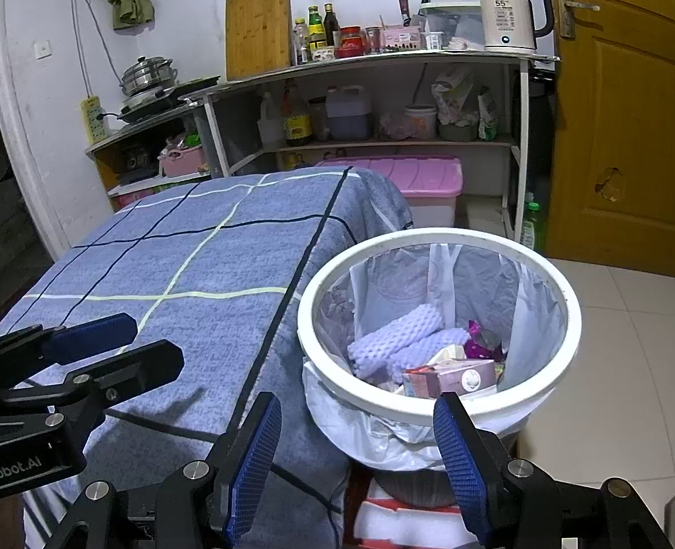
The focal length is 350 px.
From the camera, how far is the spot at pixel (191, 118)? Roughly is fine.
45 inches.

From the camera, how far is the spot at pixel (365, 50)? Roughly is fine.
44 inches.

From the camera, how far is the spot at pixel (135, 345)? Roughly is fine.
12 inches.

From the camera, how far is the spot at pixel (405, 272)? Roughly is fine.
16 inches.

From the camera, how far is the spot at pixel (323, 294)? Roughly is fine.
13 inches.

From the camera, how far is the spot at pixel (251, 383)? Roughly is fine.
10 inches.

